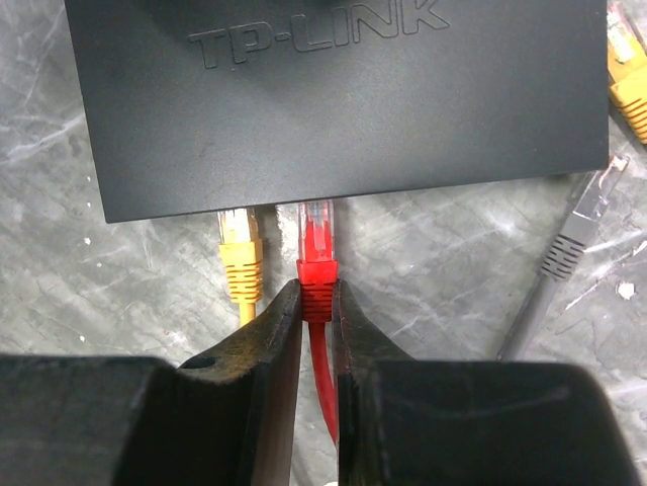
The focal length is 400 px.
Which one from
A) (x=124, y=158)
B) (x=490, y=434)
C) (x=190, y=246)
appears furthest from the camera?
(x=190, y=246)

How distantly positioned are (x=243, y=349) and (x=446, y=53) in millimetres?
98

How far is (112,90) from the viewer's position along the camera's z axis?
0.129 m

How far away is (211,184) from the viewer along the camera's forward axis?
0.427 ft

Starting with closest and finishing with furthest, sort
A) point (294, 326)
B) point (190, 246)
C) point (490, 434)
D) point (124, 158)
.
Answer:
point (490, 434), point (294, 326), point (124, 158), point (190, 246)

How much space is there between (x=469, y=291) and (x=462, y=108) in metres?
0.065

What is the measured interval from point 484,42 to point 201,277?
0.129m

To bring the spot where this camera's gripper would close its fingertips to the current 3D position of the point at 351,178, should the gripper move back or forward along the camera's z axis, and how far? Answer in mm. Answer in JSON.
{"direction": "back", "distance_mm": 25}

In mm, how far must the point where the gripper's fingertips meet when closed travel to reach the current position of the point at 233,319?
39

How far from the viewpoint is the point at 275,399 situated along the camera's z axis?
0.078 metres

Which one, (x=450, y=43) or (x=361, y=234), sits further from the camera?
(x=361, y=234)

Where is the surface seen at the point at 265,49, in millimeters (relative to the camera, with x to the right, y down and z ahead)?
(-20, -59, 122)

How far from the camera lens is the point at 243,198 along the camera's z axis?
13.0cm

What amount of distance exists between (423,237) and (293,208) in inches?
1.94

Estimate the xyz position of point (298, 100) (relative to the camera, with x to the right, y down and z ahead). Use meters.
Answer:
(-0.010, -0.043, 0.122)

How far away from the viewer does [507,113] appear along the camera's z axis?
11.7 cm

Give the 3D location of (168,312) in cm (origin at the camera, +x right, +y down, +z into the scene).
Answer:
(-6.8, 3.0, 16.6)

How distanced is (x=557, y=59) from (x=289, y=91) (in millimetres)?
77

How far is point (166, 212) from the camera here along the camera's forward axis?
134mm

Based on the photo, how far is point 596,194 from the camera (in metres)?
0.123

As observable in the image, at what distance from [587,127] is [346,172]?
0.070 metres

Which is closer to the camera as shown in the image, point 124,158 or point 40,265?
point 124,158

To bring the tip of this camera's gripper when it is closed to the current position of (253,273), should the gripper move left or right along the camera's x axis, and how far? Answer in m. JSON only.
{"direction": "left", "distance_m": 0.023}

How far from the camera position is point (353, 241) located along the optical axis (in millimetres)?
149

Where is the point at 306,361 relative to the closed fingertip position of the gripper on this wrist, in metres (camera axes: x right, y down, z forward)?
(-0.004, 0.030, 0.010)

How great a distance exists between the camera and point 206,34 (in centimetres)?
12.3

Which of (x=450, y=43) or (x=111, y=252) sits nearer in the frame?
(x=450, y=43)
